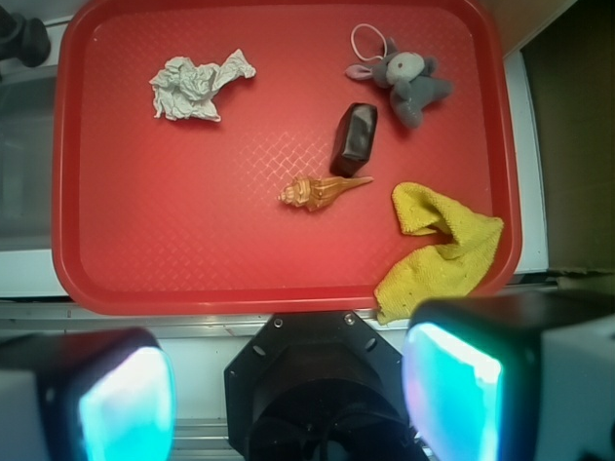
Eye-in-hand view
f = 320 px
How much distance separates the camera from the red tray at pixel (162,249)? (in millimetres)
271 millimetres
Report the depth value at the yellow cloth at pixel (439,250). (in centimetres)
27.1 centimetres
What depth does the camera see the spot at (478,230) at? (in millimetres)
264 millimetres
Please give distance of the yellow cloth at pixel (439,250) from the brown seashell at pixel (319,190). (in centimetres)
11.2 centimetres
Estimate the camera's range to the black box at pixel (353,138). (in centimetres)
24.9 centimetres
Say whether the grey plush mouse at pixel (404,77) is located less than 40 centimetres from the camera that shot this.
yes
